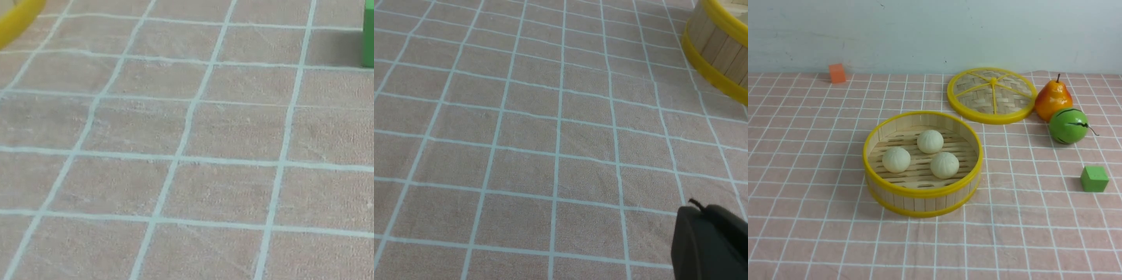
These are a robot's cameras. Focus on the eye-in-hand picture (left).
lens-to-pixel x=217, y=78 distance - 38.7cm
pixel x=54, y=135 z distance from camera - 36.6cm
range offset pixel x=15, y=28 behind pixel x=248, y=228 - 13.2cm
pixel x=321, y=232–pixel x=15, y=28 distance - 22.9cm
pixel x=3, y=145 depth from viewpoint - 36.5cm
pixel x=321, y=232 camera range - 29.4cm
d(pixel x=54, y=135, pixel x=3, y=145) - 2.4cm
